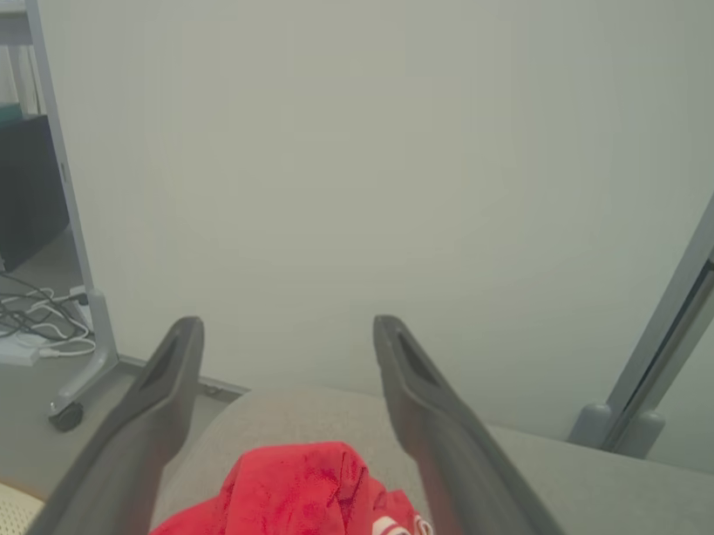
So how far away from us is the point at (x=485, y=136) in this picture? No need to be exact. Tell me briefly.

58 centimetres or so.

What's the camera's distance to the point at (x=497, y=318)? No need to be exact. Tell me briefly.

Somewhere near 69 centimetres.

How far away from the viewer does the point at (x=75, y=365) sit? No need to be exact. Tell me briefly.

It's about 97 centimetres away.

Is the point at (x=673, y=66) or the point at (x=226, y=441) the nearer one? Tell me briefly.

Closer: the point at (x=226, y=441)

Could you estimate how far the point at (x=710, y=317) is from the camera? No need to be exact. Tell me briefly.

63 centimetres or so.

How far back from the lens is the point at (x=562, y=81)? No need to be exact. Tell me briefly.

The point at (x=562, y=81) sits about 54 centimetres away.

